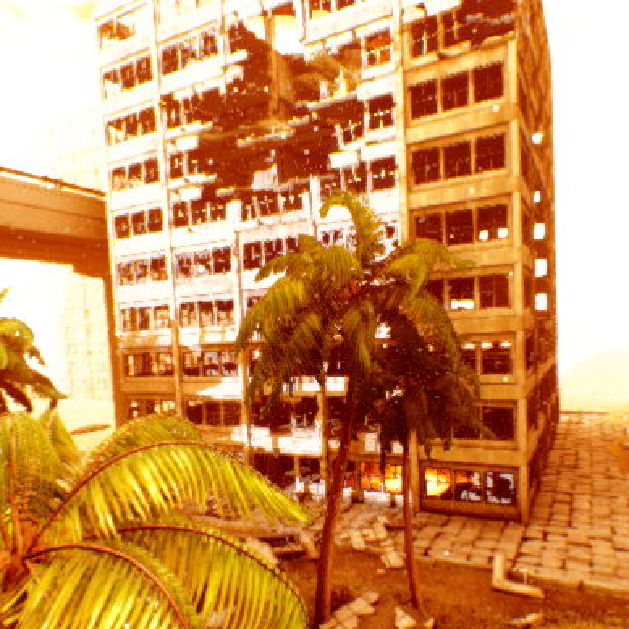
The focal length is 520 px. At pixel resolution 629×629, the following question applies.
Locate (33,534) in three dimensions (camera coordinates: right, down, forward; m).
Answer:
(-2.87, 2.26, 5.06)

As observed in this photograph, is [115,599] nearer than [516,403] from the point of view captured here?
Yes

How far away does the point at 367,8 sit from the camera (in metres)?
26.3

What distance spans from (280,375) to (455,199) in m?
15.2

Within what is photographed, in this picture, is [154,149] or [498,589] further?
[154,149]

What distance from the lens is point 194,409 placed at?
132 feet

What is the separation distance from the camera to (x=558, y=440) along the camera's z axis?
3802cm

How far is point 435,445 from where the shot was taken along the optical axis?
80.4 feet

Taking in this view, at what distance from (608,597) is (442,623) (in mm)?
6168

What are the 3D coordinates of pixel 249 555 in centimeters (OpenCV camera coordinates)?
(-73, 272, 555)

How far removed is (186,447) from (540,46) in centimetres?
3902

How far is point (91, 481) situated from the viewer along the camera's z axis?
193 inches

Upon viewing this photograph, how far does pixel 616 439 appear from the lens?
37.2 metres

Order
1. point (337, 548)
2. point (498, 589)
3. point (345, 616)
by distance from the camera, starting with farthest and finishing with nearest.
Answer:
point (337, 548)
point (498, 589)
point (345, 616)

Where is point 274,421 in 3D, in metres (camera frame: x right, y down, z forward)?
(-2.70, 7.27, 34.01)

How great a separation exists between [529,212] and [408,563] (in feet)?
63.6

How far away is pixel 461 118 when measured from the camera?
2412cm

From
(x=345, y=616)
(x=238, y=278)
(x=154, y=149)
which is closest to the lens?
(x=345, y=616)

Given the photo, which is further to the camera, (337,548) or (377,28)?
(377,28)

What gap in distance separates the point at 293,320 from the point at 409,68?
1670 centimetres

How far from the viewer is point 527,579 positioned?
57.4 ft

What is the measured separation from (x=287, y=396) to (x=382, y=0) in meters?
20.0

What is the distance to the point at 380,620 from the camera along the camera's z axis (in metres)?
14.4
